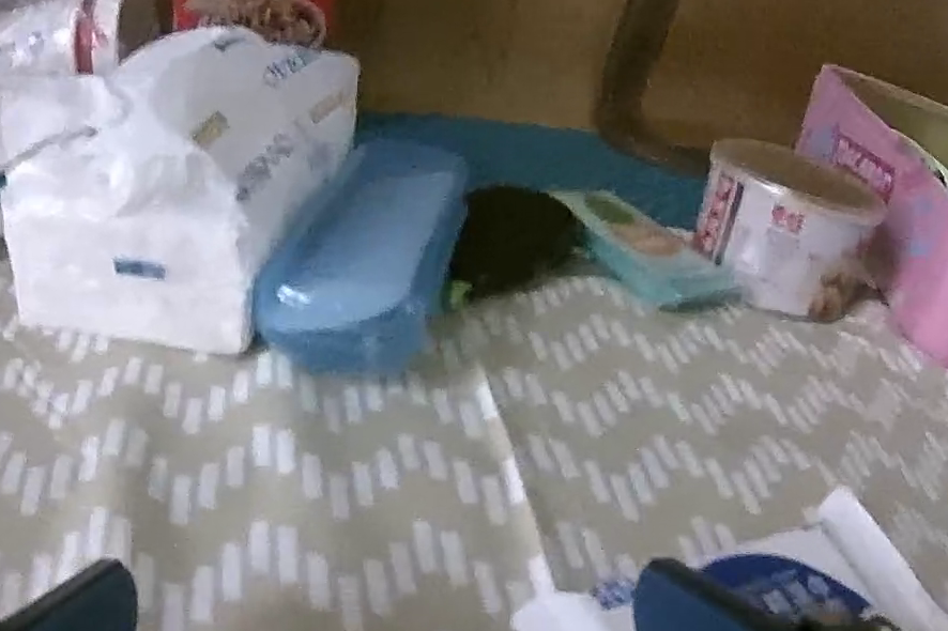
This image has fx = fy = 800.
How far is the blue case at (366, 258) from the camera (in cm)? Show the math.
Actual span ≈ 5.1 cm
Edge pixels: (286, 235), (444, 280)
Span in the image = √((444 - 286)² + (280 - 235)²) = 164 px
Depth = focal length · actual span / span in the image = 800 · 5.1 / 164 = 24.9 cm
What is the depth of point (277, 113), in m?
0.27
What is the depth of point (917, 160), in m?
0.32
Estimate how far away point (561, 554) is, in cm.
19.2
